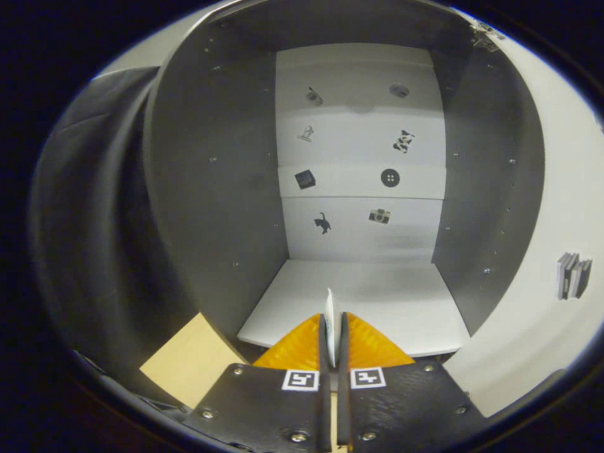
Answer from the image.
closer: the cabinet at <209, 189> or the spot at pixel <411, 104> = the cabinet at <209, 189>
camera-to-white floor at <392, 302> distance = 11.3 inches
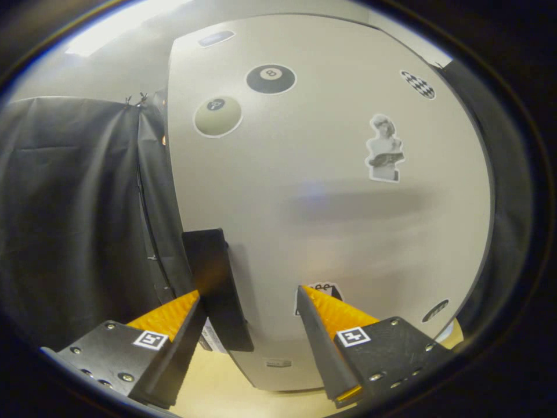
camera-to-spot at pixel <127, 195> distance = 26.5 inches
